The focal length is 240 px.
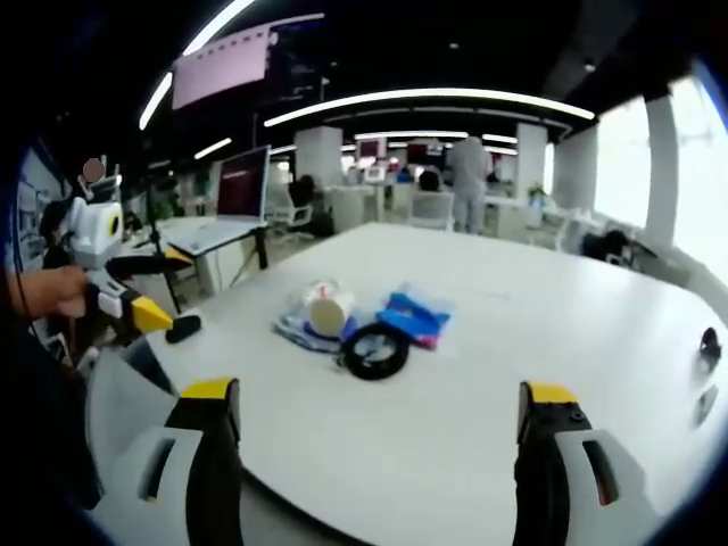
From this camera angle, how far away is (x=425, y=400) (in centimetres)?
29.2

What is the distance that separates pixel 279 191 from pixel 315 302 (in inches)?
132.84

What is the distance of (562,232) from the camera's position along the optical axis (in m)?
1.903

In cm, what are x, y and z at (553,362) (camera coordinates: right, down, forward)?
(31.7, 15.2, 32.4)

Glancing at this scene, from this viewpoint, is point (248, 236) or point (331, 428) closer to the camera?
point (331, 428)

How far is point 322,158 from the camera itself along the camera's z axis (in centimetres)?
531.0

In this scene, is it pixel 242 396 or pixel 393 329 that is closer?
pixel 242 396

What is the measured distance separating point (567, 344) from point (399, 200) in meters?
5.512

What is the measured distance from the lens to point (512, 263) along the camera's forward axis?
75.5 centimetres

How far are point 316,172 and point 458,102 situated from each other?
3.724 m

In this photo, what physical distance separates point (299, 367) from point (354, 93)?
488.7cm

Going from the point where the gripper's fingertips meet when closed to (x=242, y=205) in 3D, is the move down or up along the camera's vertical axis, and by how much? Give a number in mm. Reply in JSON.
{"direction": "up", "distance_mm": 295}

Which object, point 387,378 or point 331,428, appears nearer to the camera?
point 331,428

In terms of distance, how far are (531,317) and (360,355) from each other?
38.5 cm

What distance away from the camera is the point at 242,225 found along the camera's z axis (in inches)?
26.09

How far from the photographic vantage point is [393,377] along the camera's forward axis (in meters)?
0.336

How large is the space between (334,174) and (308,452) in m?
6.220

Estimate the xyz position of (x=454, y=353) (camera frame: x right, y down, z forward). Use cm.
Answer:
(13.3, 12.8, 37.8)

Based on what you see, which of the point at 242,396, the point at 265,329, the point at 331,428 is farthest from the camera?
the point at 265,329

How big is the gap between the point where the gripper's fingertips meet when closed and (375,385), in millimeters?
219

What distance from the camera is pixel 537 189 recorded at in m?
2.669

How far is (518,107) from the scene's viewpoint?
11.010ft

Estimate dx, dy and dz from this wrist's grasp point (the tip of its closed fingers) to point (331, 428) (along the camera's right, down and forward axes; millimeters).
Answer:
(-66, 132, 125)

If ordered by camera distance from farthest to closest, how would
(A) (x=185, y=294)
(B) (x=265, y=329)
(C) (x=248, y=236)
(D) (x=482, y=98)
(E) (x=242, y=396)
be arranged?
(D) (x=482, y=98)
(A) (x=185, y=294)
(C) (x=248, y=236)
(B) (x=265, y=329)
(E) (x=242, y=396)

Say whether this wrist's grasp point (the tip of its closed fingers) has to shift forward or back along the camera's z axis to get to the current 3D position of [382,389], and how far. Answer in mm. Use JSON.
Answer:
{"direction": "forward", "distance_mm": 186}

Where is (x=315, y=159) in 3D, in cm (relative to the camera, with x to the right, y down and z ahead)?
(-147.4, -289.9, 531.5)

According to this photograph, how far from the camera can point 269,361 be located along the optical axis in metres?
0.358
